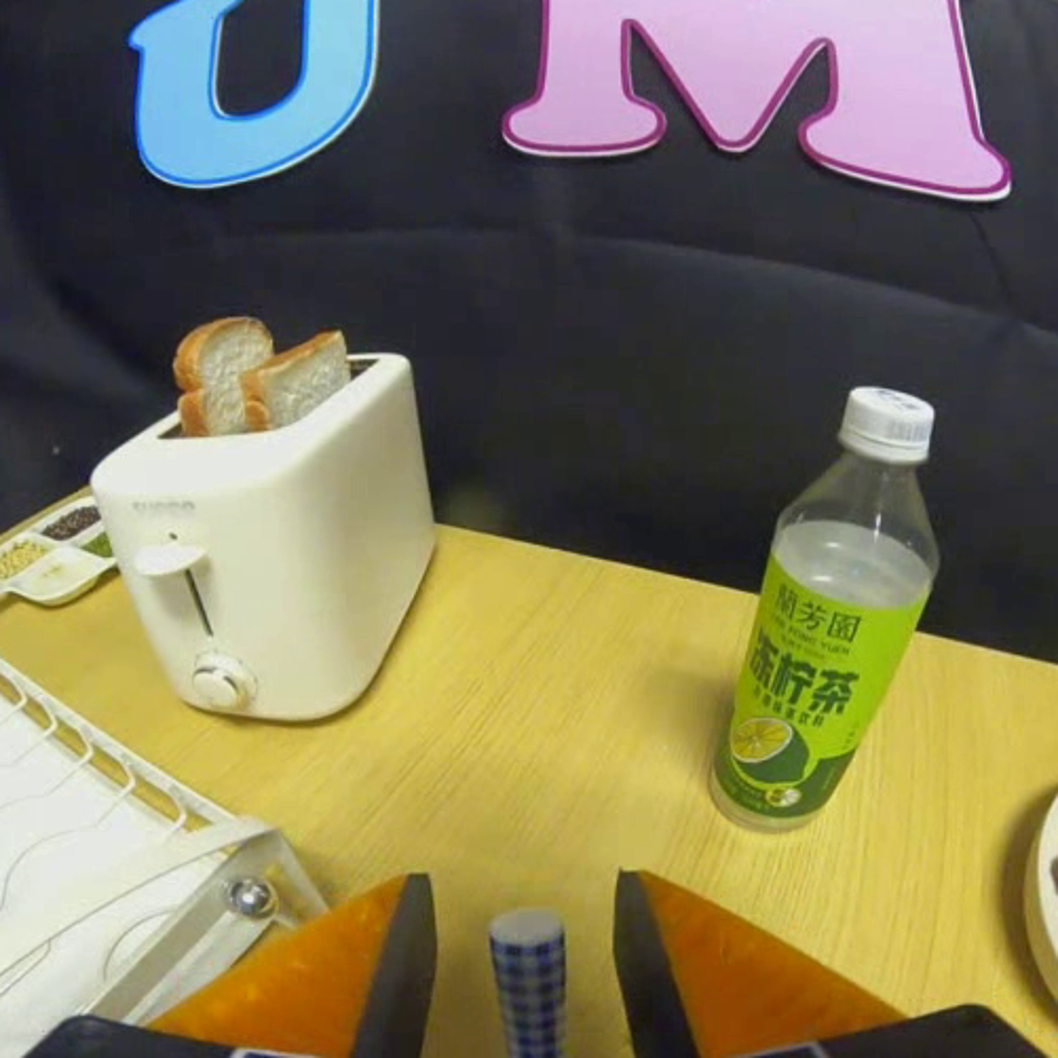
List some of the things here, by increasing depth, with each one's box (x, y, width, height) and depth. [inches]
- green labeled bottle: [712, 386, 226, 444]; 7.8 in
- white toaster: [91, 355, 344, 365]; 10.9 in
- bread slice: [173, 317, 102, 118]; 12.2 in
- bread slice: [243, 329, 108, 102]; 12.5 in

